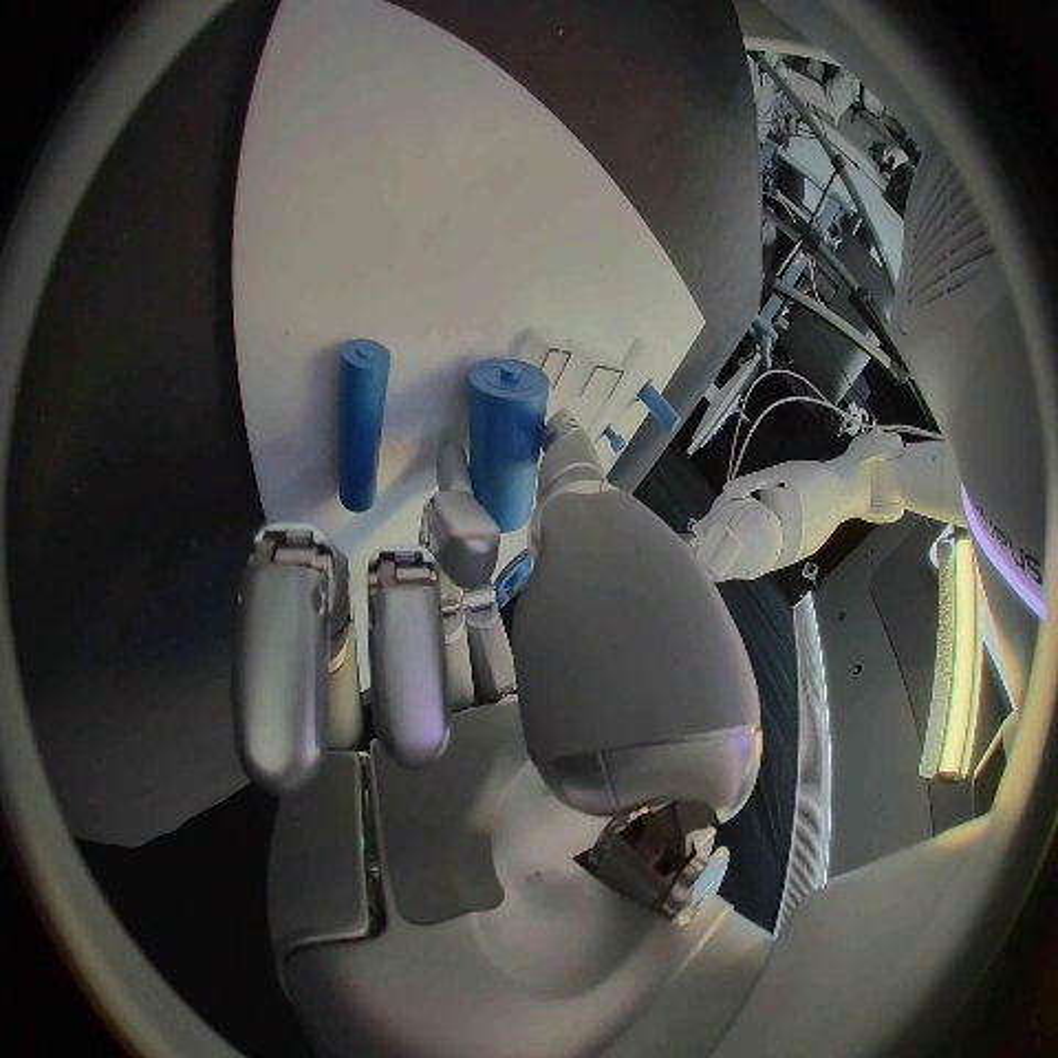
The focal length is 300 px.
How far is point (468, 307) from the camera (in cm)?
9.5
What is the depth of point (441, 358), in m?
0.103
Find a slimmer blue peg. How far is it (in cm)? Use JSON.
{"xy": [362, 417], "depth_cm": 7.8}
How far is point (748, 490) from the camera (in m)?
0.341
